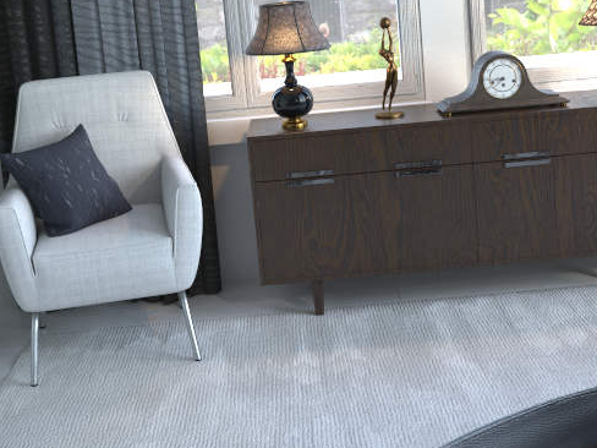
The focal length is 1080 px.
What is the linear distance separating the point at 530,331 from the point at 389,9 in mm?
1256

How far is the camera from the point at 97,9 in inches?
143

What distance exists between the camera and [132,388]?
309 centimetres

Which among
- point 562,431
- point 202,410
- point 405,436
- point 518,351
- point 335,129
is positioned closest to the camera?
point 562,431

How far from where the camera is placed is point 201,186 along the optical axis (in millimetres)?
3758

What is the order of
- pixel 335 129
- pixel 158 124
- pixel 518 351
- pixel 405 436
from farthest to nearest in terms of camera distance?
pixel 158 124
pixel 335 129
pixel 518 351
pixel 405 436

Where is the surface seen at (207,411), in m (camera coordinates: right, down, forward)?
(-0.24, 0.48, 2.87)

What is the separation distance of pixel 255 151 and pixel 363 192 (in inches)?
14.4

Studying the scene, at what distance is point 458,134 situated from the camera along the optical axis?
11.0ft

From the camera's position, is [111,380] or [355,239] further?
[355,239]

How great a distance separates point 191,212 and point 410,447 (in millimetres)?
988

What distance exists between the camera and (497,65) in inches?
134

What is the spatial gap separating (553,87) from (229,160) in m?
1.19

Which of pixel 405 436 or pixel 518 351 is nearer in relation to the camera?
pixel 405 436

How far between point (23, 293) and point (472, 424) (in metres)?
1.32

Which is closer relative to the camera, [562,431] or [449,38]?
[562,431]

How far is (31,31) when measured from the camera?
3.65 metres

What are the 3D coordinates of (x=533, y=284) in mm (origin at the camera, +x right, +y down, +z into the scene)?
(793, 202, 3658)

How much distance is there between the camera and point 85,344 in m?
3.48

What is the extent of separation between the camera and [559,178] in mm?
3403

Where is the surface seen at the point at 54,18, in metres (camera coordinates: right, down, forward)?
(-0.83, -0.70, 3.66)

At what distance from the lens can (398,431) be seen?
104 inches

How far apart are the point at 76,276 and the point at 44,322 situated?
0.62 meters
